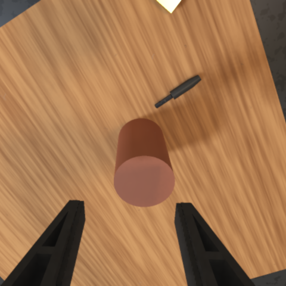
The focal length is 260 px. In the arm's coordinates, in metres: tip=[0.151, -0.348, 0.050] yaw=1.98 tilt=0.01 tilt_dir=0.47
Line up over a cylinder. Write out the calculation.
Cylinder: pixel (143, 164)
Where the gripper would land: (130, 166)
Error right in the picture ~ 0.007 m
Error up in the picture ~ 0.001 m
Picture right, in the arm's axes = (cos(yaw), sin(yaw)) = (cos(1.98), sin(1.98)) = (-0.398, 0.917)
Picture up, in the arm's axes = (-sin(yaw), cos(yaw)) = (-0.917, -0.398)
Move = error right * picture right + error up * picture up = 0.007 * (-0.398, 0.917) + 0.001 * (-0.917, -0.398) = (-0.004, 0.006) m
Target = tip + move = (0.151, -0.348) + (-0.004, 0.006) = (0.147, -0.342) m
Length of the move = sqrt((-0.004)**2 + 0.006**2) = 0.007 m
Already lined up (within 0.02 m)? 0.007 < 0.02, so yes
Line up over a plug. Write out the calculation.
Plug: pixel (180, 90)
Where the gripper would land: (130, 166)
Error right in the picture ~ 0.034 m
Error up in the picture ~ 0.030 m
Picture right, in the arm's axes = (cos(yaw), sin(yaw)) = (cos(1.98), sin(1.98)) = (-0.398, 0.917)
Picture up, in the arm's axes = (-sin(yaw), cos(yaw)) = (-0.917, -0.398)
Move = error right * picture right + error up * picture up = 0.034 * (-0.398, 0.917) + 0.030 * (-0.917, -0.398) = (-0.041, 0.019) m
Target = tip + move = (0.151, -0.348) + (-0.041, 0.019) = (0.110, -0.329) m
Length of the move = sqrt((-0.041)**2 + 0.019**2) = 0.045 m
Already lined up (within 0.02 m)? 0.045 >= 0.02, so no
